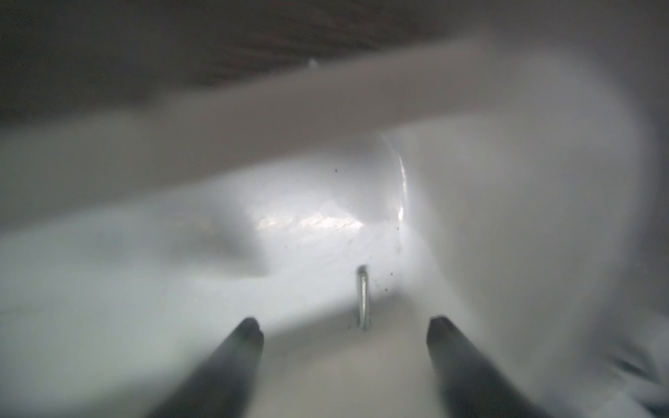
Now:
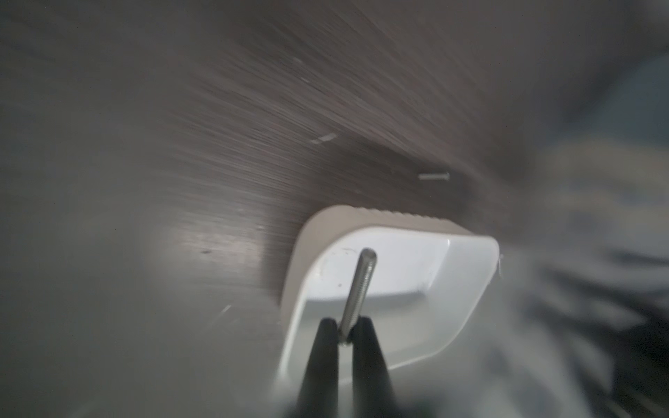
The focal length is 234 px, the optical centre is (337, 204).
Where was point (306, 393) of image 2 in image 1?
on the gripper
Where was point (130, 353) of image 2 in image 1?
out of view
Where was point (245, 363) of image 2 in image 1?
out of view
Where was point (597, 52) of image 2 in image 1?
out of view
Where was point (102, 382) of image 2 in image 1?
out of view
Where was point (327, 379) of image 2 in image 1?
on the gripper
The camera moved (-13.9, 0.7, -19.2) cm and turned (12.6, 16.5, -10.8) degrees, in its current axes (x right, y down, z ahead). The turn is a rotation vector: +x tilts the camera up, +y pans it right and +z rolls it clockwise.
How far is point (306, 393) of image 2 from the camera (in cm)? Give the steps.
In image 1: it moves with the camera, so can't triangulate
Depth by eye ≈ 6.0 cm
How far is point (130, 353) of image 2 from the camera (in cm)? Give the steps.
In image 1: out of view, so can't triangulate
Depth by eye ≈ 19.5 cm
